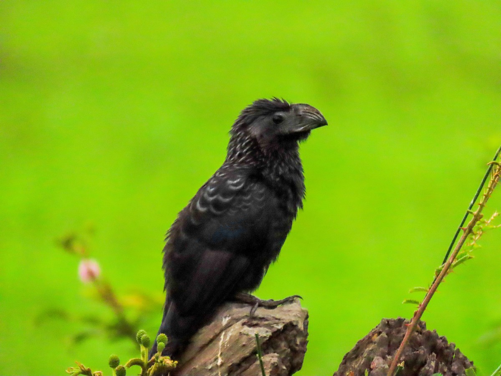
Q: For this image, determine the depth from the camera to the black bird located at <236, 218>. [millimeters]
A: about 550 millimeters
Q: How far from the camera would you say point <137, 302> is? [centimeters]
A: about 51.8 centimeters
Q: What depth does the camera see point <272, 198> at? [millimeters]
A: about 566 millimeters
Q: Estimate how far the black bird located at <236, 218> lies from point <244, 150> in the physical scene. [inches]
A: about 2.7 inches
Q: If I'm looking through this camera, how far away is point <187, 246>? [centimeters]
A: about 54.8 centimeters
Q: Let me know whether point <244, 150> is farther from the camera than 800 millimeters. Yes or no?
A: no
